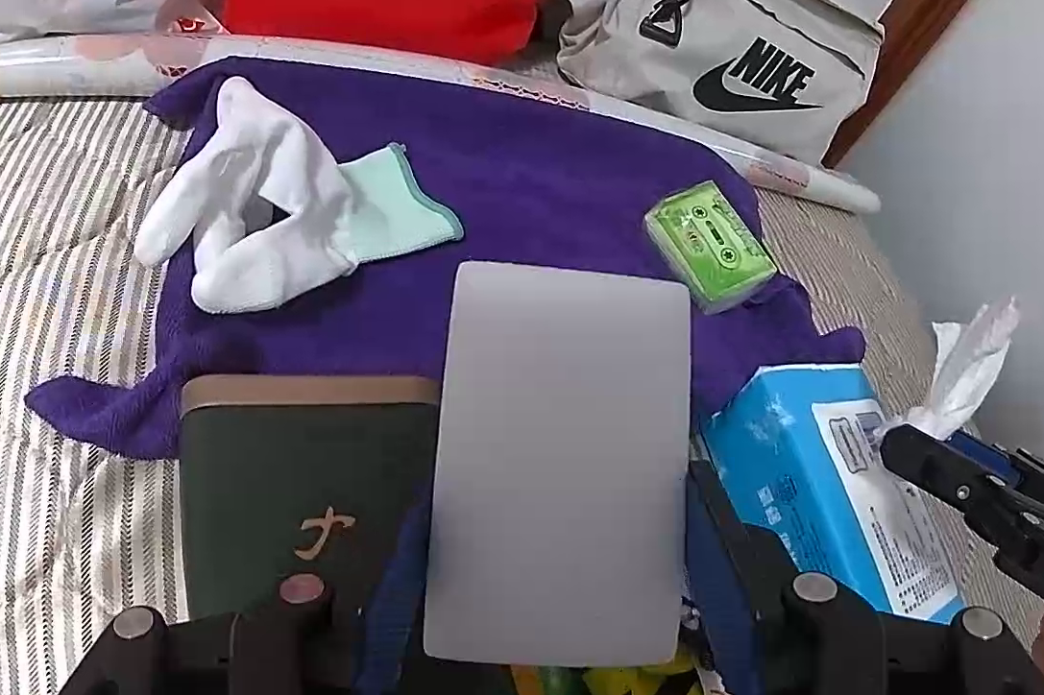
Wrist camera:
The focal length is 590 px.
(1) At which pixel can you see a paper roll, and how far away, in cm?
Solution: (85, 61), 22cm
(2) At which pixel can you see a grey Nike pouch, and how far away, in cm?
Solution: (719, 32), 41cm
(3) Where in the image do you see the flat grey card, and how far from the camera (in cm)?
Solution: (567, 464), 11cm
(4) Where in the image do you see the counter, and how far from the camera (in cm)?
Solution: Not in the image
(5) Let me know the depth of the pack at pixel (824, 483). I need it in cm. Round it.
Solution: 23cm
